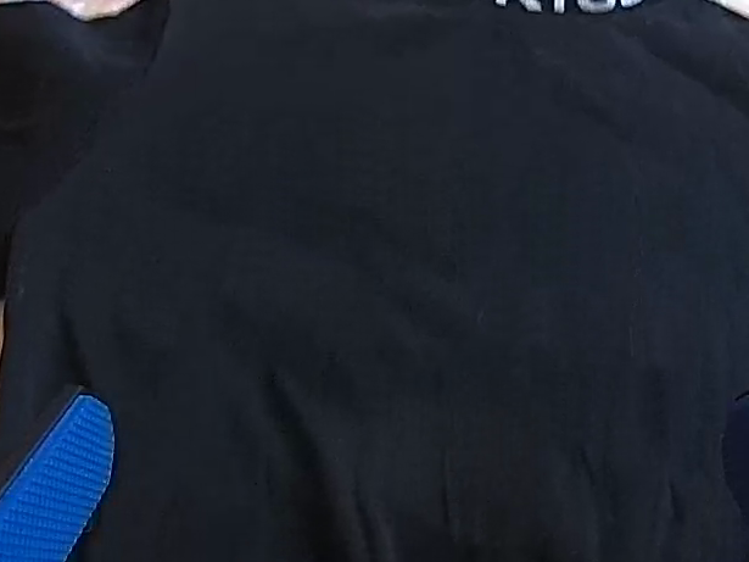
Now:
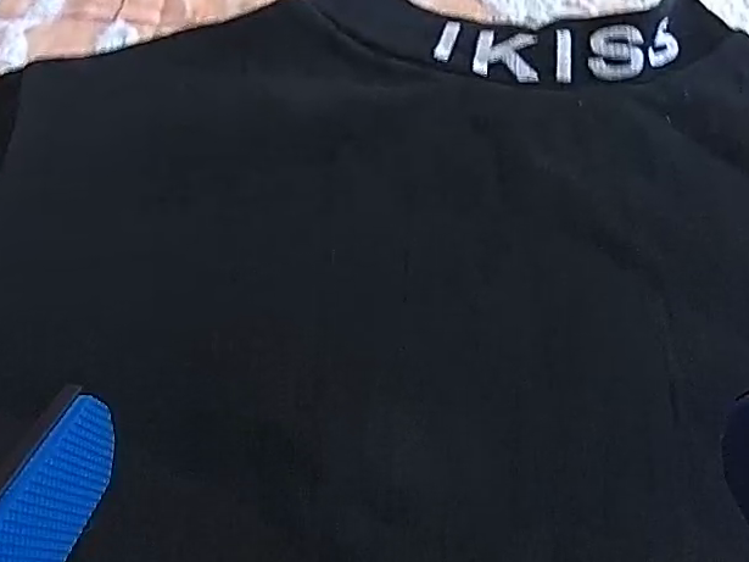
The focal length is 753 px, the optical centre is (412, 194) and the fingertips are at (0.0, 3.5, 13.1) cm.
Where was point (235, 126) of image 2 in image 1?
[331, 29]
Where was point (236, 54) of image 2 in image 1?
out of view
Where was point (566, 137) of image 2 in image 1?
[562, 45]
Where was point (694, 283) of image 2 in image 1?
[651, 138]
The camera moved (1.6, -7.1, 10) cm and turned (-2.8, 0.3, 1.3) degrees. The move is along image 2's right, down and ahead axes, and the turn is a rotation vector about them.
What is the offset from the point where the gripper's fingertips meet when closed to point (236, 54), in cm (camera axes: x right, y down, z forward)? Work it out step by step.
In image 1: out of view, so can't triangulate
Estimated depth ≈ 25.4 cm
Right of the camera ≈ -6.1 cm
Down from the camera ≈ -4.9 cm
From the fingertips = (right, down, depth) - fingertips = (-6.1, -4.9, 25.4) - (0.0, 3.5, 13.1) = (-6.1, -8.4, 12.3) cm
Would closing now pinch that exact spot? no
